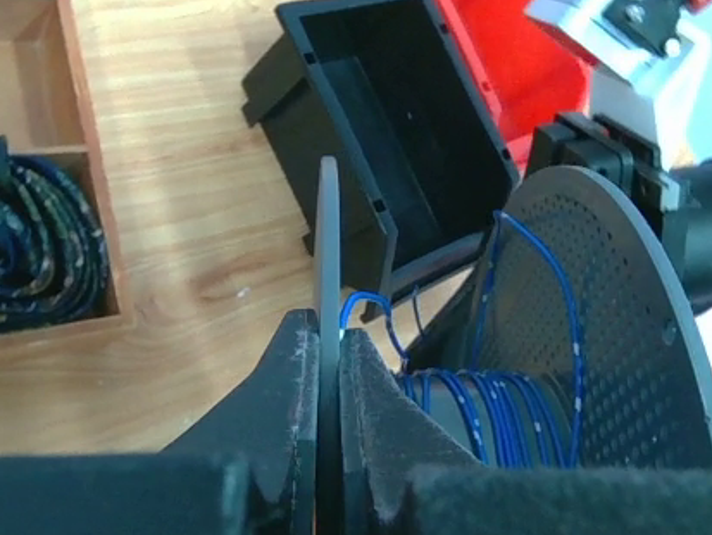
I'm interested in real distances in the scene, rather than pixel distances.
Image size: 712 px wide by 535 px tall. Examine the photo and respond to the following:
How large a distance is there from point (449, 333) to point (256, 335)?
15.7cm

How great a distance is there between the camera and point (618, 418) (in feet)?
0.492

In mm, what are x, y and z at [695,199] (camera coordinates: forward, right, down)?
(284, 128, -26)

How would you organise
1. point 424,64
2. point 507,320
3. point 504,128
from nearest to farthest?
point 507,320 < point 424,64 < point 504,128

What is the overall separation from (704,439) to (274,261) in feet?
1.129

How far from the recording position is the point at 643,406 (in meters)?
0.142

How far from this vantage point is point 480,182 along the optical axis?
483 mm

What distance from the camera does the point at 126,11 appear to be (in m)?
0.438

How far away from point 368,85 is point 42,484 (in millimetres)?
507

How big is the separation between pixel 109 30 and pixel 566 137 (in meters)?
0.280

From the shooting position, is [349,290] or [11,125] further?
[349,290]

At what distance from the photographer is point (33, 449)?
0.349 meters

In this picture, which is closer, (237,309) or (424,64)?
(237,309)

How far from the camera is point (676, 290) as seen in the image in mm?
139

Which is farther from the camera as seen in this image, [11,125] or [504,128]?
[504,128]

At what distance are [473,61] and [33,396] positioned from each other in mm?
324

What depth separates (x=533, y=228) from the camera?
0.205 m

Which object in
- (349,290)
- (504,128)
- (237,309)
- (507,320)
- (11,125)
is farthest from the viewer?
(504,128)

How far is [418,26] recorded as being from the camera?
47.6cm

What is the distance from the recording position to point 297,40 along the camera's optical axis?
0.401m

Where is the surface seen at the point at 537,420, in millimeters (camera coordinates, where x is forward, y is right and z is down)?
(175, 42, 35)

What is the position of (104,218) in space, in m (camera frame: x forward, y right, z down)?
(0.347, -0.119, -0.023)

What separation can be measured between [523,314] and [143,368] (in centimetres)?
24.4
